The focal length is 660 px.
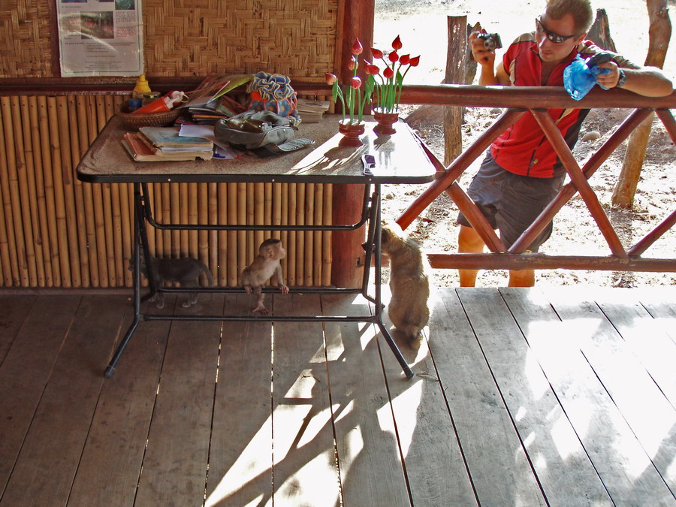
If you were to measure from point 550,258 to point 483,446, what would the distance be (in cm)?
146

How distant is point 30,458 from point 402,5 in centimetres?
1045

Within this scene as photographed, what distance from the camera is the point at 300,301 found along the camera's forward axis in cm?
366

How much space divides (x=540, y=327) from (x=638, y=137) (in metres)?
3.15

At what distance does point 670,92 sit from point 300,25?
6.14ft

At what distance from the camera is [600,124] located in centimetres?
810

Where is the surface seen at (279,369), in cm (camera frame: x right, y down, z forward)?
(-27, 54, 306)

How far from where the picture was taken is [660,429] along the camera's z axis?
2799 millimetres

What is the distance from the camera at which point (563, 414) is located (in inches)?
112

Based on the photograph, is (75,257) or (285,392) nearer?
(285,392)

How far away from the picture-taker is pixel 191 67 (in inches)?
130

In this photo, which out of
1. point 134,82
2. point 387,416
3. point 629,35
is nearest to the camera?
point 387,416

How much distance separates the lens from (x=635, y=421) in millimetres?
2838

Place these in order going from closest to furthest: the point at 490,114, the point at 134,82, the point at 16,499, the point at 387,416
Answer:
1. the point at 16,499
2. the point at 387,416
3. the point at 134,82
4. the point at 490,114

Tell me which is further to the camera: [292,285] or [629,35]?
[629,35]

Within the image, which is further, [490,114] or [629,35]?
[629,35]

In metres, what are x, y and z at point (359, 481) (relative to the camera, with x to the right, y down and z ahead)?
(0.08, 0.85, 2.46)

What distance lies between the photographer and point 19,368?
2988 mm

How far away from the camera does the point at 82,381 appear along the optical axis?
9.59ft

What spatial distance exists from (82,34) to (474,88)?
76.4 inches

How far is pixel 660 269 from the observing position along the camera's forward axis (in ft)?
12.4

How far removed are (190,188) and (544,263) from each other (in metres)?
2.00

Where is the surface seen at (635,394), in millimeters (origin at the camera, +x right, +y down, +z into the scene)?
(1355, 644, 3016)
